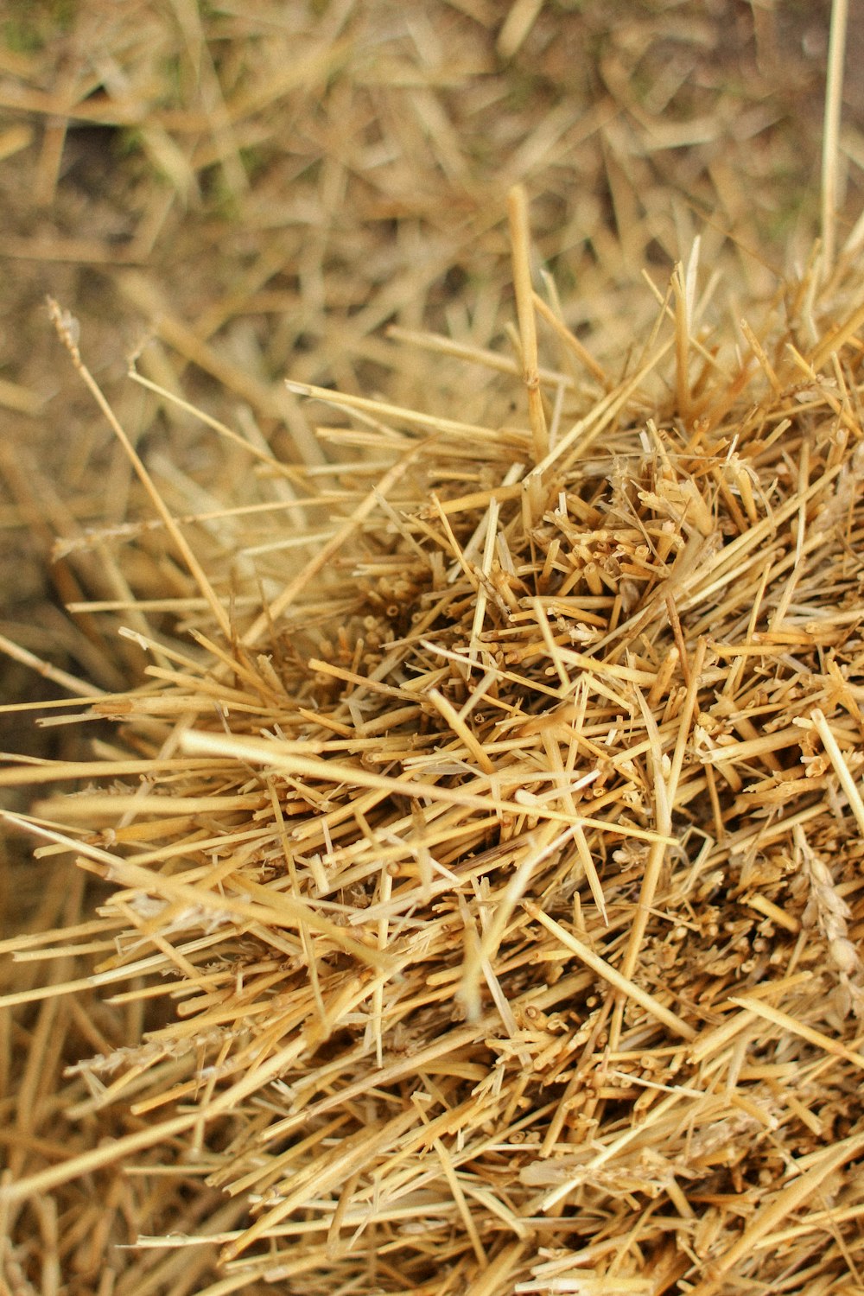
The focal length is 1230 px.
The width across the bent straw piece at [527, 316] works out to 0.4cm.
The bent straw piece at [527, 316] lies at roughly 33.7cm from the camera.
